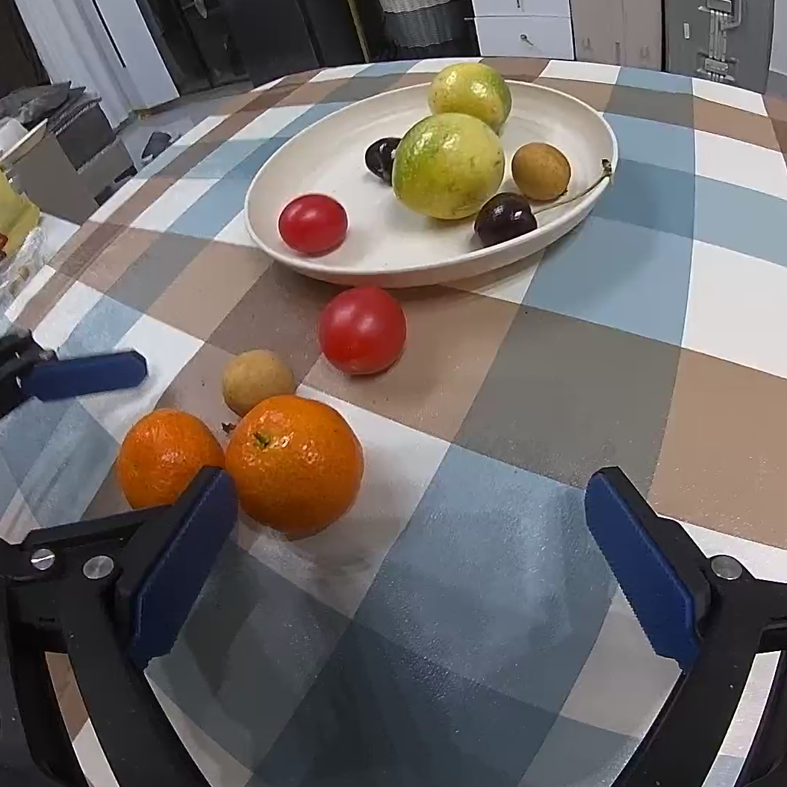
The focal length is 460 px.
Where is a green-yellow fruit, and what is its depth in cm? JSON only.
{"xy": [448, 164], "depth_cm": 17.5}
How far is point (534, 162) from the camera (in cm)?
19.0
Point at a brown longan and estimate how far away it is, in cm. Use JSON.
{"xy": [255, 381], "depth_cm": 15.2}
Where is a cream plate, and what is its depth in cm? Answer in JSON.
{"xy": [315, 160], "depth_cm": 27.1}
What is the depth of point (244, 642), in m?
0.116
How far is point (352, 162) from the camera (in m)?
0.272
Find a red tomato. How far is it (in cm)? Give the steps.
Position in the image: (311, 224)
Edge pixels: (282, 240), (344, 209)
Apparent size = √((344 - 282)² + (240 - 209)²) = 69 px
True size ≈ 3.2 cm
Depth = focal length × true size / apparent size = 460 × 3.2 / 69 = 21.3 cm
